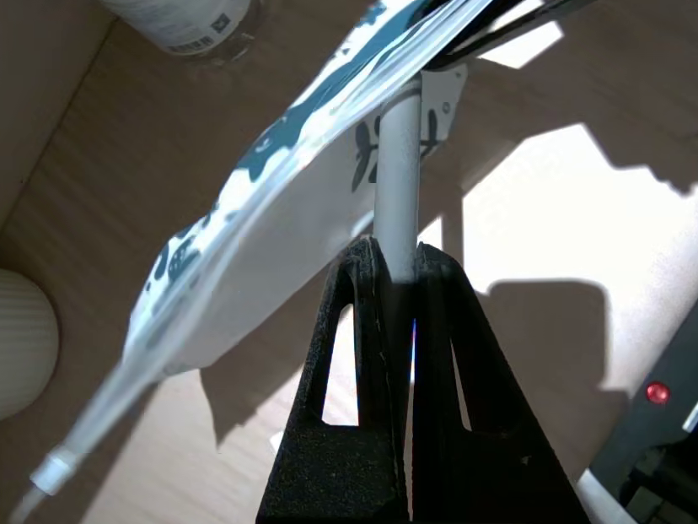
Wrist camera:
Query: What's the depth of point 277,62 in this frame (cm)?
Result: 30.9 cm
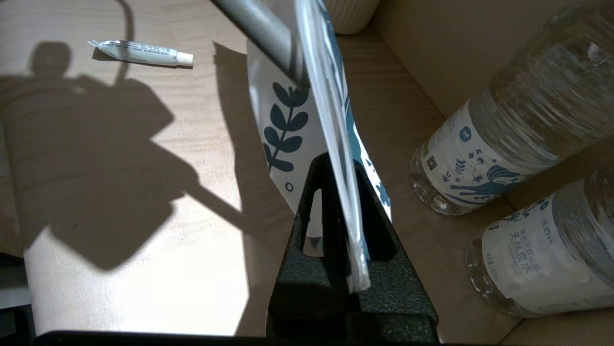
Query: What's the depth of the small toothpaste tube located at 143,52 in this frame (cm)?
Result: 24.3 cm
